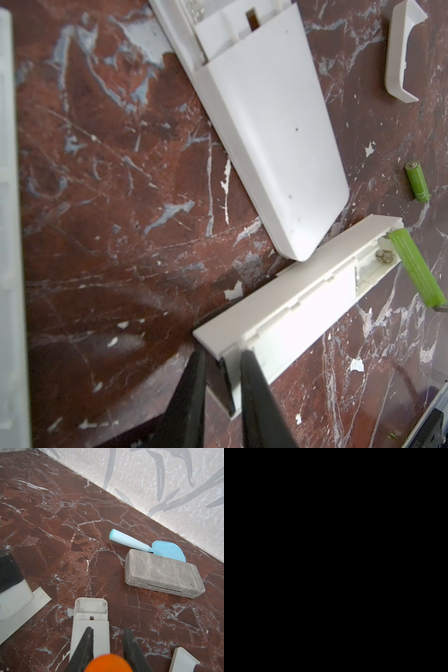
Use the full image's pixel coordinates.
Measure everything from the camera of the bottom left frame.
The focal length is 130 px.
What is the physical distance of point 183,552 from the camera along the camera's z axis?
0.371 meters

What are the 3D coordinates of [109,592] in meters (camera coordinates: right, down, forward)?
(-0.005, 0.057, 0.239)

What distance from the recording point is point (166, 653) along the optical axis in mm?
205

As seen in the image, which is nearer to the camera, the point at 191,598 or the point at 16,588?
the point at 16,588

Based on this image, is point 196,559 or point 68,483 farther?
point 68,483

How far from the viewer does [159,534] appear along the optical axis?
1.283ft

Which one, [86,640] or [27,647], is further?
[27,647]

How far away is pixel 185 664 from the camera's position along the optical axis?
7.83 inches

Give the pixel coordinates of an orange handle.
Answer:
(107, 664)

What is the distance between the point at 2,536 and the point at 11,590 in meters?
0.213

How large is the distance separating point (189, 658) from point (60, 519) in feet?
1.200

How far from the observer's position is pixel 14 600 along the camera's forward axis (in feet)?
0.325

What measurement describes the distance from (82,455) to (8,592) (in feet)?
1.826

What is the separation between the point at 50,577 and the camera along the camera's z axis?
8.80 inches

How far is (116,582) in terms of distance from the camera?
0.836ft

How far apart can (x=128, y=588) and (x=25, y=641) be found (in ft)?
0.596

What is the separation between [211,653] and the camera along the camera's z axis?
0.226 meters

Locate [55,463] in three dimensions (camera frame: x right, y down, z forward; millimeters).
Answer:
(-223, -358, 490)
